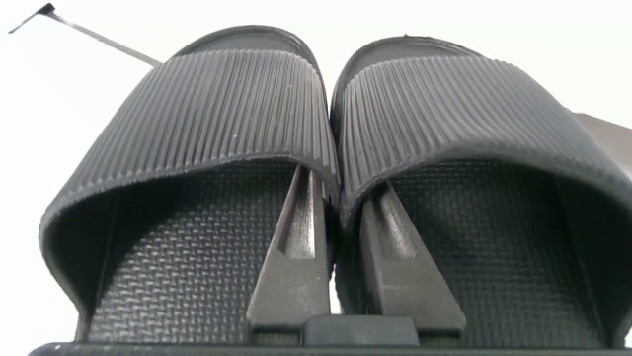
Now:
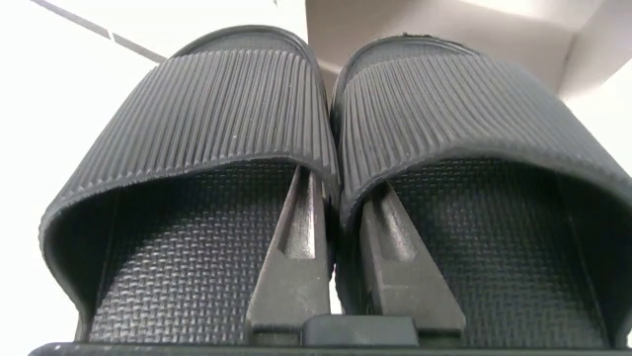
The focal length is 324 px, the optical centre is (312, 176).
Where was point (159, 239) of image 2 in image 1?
moved
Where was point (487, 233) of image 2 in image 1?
moved
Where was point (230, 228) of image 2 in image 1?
moved
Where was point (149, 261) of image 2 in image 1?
moved
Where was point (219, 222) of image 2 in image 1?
moved
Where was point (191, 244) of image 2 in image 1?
moved
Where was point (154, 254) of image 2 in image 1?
moved
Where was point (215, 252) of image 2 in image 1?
moved
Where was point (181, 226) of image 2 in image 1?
moved
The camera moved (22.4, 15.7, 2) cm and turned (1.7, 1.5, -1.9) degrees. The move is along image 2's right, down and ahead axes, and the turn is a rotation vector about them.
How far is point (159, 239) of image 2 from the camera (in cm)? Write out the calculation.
Same point in image 1: it moved, so can't triangulate
Depth by eye ≈ 11.5 cm
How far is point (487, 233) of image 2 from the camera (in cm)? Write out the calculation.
Same point in image 1: it moved, so can't triangulate
Depth by eye ≈ 11.8 cm
